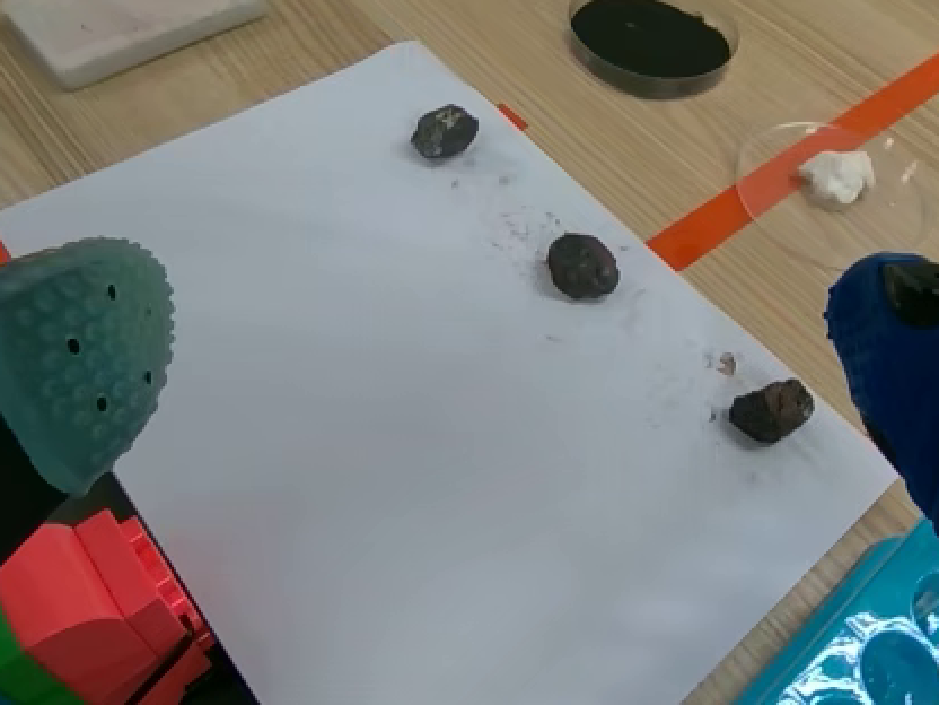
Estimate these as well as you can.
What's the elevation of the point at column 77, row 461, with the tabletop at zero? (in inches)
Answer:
Roughly 7.4 inches.
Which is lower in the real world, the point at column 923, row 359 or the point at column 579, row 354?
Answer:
The point at column 579, row 354.
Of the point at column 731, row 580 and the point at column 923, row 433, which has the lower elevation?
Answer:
The point at column 731, row 580.
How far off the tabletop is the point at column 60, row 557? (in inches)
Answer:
Roughly 0.9 inches.
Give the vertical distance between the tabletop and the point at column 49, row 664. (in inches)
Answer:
Roughly 0.7 inches.
